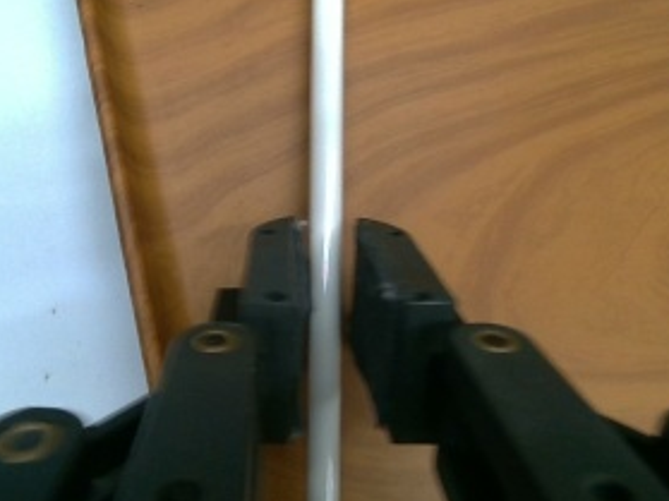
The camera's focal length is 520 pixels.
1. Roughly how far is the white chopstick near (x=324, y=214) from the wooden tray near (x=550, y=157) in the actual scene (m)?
around 0.066 m
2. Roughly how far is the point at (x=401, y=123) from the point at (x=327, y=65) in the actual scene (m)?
around 0.023 m
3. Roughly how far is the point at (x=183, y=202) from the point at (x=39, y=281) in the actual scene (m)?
around 0.034 m
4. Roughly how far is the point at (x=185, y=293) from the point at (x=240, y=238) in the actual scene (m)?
around 0.017 m
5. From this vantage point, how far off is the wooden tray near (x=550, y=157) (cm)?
around 13.3 cm
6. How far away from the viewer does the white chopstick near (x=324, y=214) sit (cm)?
around 10.0 cm
